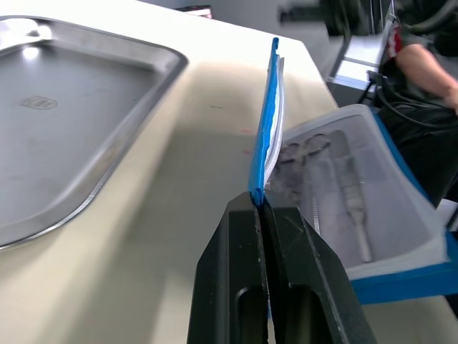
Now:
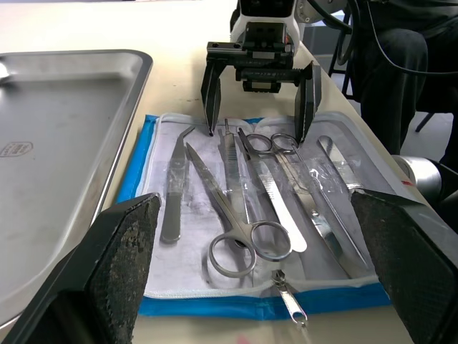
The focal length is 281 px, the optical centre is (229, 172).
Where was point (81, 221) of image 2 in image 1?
[91, 178]
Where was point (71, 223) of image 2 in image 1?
[79, 179]
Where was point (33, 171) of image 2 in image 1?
[52, 126]
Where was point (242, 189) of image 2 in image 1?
hidden
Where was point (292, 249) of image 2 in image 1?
hidden
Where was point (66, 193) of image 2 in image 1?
[79, 152]
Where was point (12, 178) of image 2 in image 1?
[29, 126]
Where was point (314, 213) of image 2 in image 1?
hidden
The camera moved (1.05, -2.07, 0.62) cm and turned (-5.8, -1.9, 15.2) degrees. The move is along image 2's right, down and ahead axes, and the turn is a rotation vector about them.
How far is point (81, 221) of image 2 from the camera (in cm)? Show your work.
Same point in image 1: (91, 178)
Lens distortion: small
Corrected for the turn = (91, 178) rotated by (5.8, 1.9, -15.2) degrees = (105, 184)
Shift in y = 184 − 221 = -37 px
Pixels from centre = 184 − 172 = 12 px
Depth = (focal length × move down − pixels from centre × move ahead) / shift = (281 × (-2.07) − 12 × 0.62) / (-37) = (-581.67 − 7.44) / (-37) = -589.11 / (-37) = 15.9 cm
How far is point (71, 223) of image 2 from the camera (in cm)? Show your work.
Same point in image 1: (79, 179)
Lens distortion: small
Corrected for the turn = (79, 179) rotated by (5.8, 1.9, -15.2) degrees = (94, 188)
Shift in y = 188 − 223 = -35 px
Pixels from centre = 188 − 172 = 16 px
Depth = (focal length × move down − pixels from centre × move ahead) / shift = (281 × (-2.07) − 16 × 0.62) / (-35) = (-581.67 − 9.92) / (-35) = -591.59 / (-35) = 16.9 cm
